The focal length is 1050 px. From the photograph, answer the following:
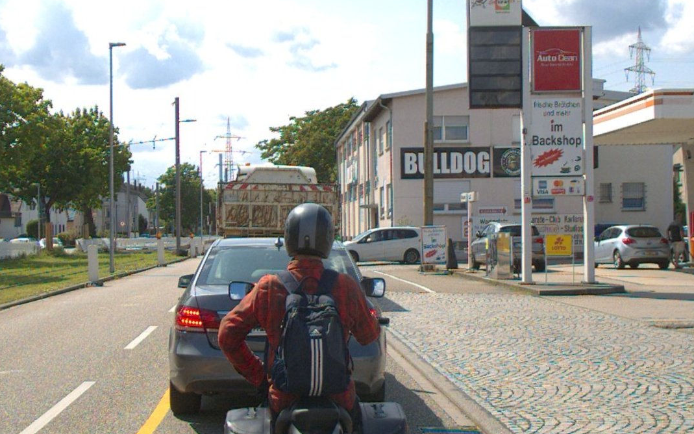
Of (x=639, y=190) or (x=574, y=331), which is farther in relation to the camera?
(x=639, y=190)

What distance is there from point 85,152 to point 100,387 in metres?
64.9

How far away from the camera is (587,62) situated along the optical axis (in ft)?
85.2

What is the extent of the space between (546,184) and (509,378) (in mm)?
15506

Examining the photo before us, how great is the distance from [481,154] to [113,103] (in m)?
18.1

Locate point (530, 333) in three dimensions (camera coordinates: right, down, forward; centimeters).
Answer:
(260, 158, 1502)

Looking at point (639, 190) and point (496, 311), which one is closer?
point (496, 311)

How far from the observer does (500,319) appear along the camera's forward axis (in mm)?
17377

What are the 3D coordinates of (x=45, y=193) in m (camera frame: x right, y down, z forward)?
(-21.33, -1.60, 73.45)

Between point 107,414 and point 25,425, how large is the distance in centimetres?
73

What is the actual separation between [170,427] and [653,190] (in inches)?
2208

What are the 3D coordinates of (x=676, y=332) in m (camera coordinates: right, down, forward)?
(4.53, 1.52, 14.66)

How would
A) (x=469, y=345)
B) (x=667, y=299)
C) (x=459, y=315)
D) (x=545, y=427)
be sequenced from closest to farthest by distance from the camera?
(x=545, y=427) → (x=469, y=345) → (x=459, y=315) → (x=667, y=299)

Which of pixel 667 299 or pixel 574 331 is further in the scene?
pixel 667 299

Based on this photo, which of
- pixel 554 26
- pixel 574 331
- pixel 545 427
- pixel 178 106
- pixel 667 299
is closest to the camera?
pixel 545 427

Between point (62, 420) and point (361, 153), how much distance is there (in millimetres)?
58846

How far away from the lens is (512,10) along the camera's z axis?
25.8 metres

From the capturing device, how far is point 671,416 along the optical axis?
8437mm

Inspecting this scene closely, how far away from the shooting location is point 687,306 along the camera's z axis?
783 inches

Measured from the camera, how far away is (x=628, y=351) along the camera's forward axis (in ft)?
41.1

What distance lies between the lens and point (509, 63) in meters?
25.9

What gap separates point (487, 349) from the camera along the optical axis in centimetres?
1350

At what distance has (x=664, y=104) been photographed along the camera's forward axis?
1145 inches
